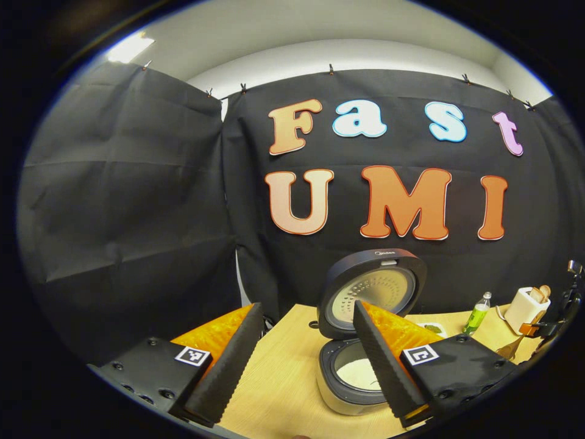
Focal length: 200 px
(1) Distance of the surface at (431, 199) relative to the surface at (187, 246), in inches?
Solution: 39.8
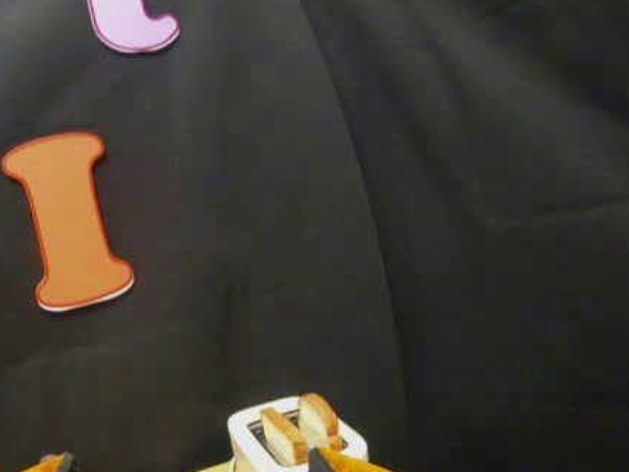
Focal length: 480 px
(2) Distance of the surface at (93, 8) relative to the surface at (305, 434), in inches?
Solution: 32.7
